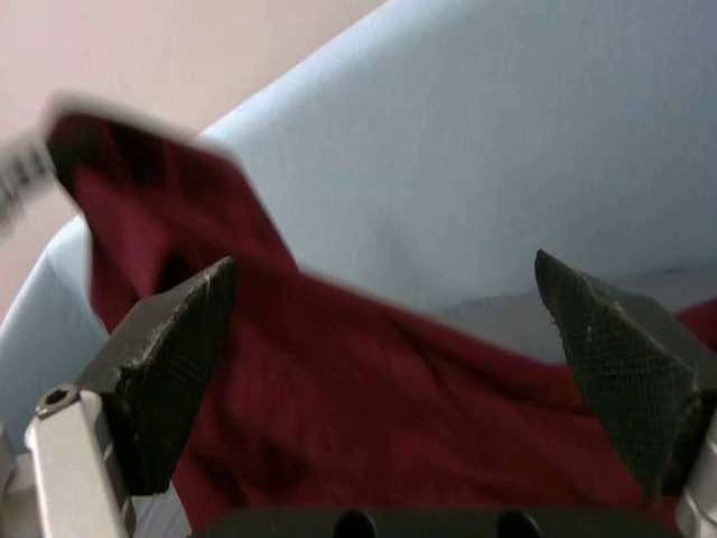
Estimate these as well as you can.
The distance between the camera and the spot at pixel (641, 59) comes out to 40.3 cm.
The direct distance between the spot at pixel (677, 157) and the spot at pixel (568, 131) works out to 12.0 cm.
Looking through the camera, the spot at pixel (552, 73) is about 44.1 cm away.
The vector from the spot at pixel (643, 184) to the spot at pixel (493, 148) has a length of 18.5 cm.
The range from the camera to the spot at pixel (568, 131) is 46.2 cm.
